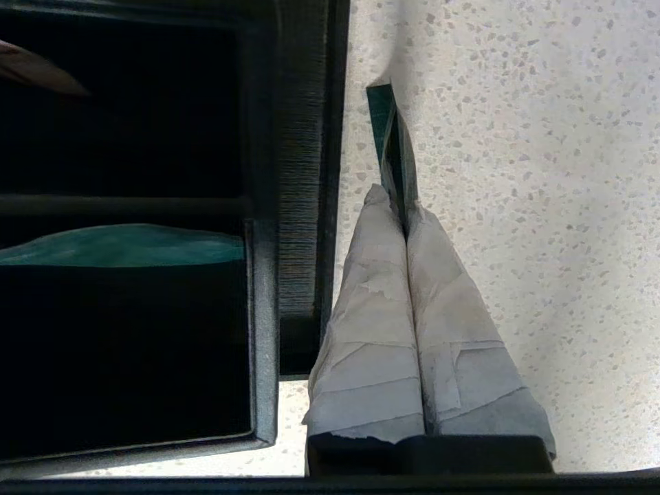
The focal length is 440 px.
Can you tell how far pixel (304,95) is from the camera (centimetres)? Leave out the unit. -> 15.3
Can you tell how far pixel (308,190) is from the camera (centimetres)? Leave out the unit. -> 16.5
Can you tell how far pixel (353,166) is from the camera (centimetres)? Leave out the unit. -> 16.3
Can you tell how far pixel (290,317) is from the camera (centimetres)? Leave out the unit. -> 18.2
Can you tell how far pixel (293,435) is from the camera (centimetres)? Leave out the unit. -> 21.1
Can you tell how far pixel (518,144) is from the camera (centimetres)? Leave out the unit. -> 17.5
